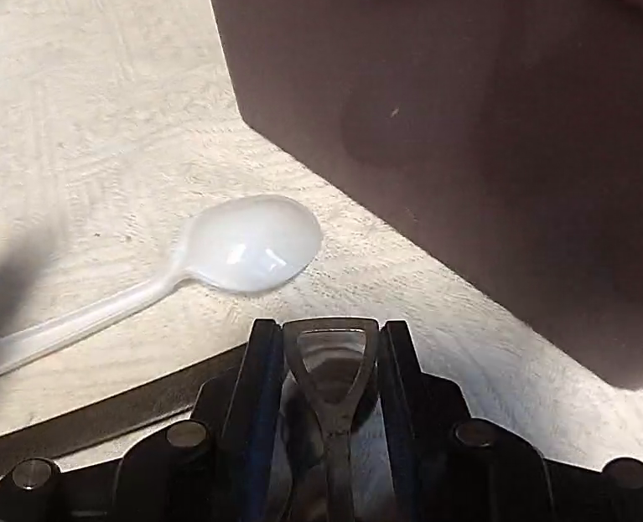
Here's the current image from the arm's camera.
Question: From the camera's point of view, which is nearer: the spot at pixel (365,66) or the spot at pixel (303,280)?
Answer: The spot at pixel (365,66).

Question: In this picture, how far from the camera is the spot at pixel (554,516)? No need to be exact.
Answer: ~6 centimeters.

Question: Give me the direct distance from the spot at pixel (554,516) to the spot at pixel (439,472). No need to be exact.
Answer: ~2 centimeters.

Question: Which is nearer to the camera, would you say: the spot at pixel (430,6) or the spot at pixel (339,156)?
Answer: The spot at pixel (430,6).

Question: how far away is the spot at pixel (251,434) from the camera in this shot
No need to be exact.
Answer: ~9 centimeters.

Question: Could you estimate how far the spot at pixel (439,472) is from the camera? No need to be exact.
Answer: ~8 centimeters.

Question: Measure how far the spot at pixel (365,66) and the spot at pixel (251,434) are from each other. No need to be exact.
Answer: ~8 centimeters.

